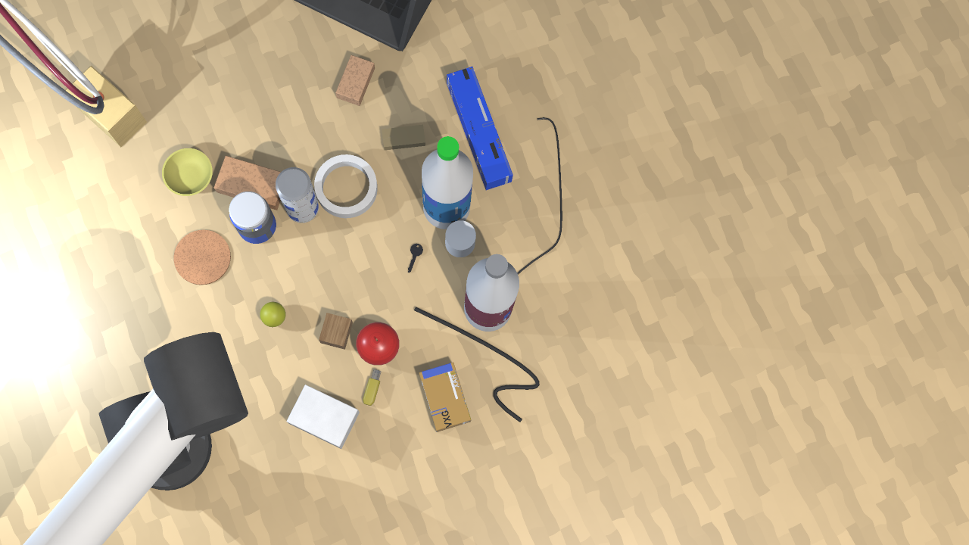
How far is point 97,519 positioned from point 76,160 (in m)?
0.707

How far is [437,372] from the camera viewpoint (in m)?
1.865

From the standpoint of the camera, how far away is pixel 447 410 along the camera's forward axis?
185.2 centimetres

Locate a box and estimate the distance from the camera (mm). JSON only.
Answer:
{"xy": [247, 180], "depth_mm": 1925}

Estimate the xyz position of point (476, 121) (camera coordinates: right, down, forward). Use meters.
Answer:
(-0.013, -0.243, 1.947)

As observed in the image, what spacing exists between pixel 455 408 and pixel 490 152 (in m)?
0.412

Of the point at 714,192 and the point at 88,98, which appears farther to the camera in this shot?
the point at 714,192

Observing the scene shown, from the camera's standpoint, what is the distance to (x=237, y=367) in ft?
6.187

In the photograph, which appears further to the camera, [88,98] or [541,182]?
[541,182]

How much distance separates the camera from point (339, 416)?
183.3cm

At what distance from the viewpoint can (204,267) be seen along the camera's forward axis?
1.915 metres

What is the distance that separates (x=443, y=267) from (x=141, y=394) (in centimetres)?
51.6

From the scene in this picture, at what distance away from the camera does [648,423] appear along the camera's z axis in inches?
74.42

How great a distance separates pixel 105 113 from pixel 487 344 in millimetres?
696

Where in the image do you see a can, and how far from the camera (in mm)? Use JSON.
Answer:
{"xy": [297, 194], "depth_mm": 1812}

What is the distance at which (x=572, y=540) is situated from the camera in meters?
1.846

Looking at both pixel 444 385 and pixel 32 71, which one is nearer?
pixel 32 71

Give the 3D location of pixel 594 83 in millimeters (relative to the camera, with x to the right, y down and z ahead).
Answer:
(183, -314, 2012)

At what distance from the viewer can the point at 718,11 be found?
6.724 ft
